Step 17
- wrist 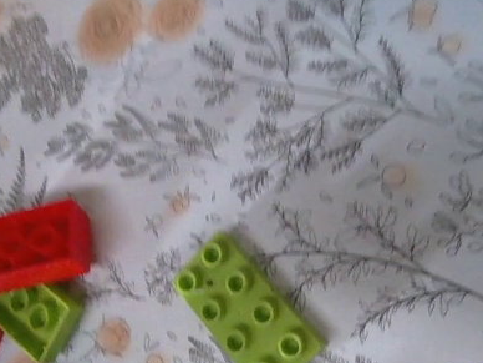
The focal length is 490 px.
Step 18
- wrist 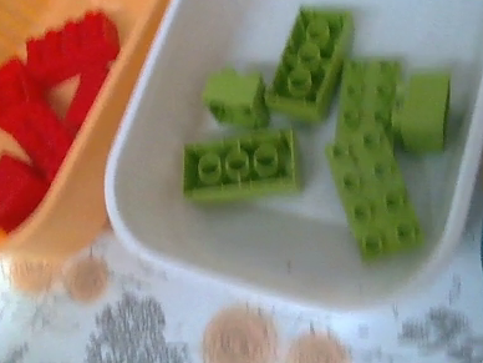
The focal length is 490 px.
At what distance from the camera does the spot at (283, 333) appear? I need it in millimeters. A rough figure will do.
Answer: Looks like 248 mm.
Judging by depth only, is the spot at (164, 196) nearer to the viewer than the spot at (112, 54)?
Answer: yes
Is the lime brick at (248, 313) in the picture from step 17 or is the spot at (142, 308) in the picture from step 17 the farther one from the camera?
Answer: the spot at (142, 308) in the picture from step 17
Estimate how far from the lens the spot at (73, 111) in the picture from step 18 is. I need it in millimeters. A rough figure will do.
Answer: Maybe 302 mm.
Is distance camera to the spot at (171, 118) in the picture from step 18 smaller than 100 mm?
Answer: no
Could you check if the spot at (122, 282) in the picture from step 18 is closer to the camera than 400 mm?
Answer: yes
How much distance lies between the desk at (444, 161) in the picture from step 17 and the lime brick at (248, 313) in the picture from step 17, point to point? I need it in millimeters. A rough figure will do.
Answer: Close to 95 mm.
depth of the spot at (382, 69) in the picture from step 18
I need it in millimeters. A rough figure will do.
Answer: 268 mm from the camera.
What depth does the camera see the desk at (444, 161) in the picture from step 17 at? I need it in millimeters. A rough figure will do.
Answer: I'd say 181 mm.
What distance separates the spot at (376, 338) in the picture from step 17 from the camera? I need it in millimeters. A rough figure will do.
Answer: Looks like 177 mm.
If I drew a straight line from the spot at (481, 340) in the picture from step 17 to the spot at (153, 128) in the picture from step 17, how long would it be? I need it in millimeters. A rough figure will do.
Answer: My estimate is 168 mm.
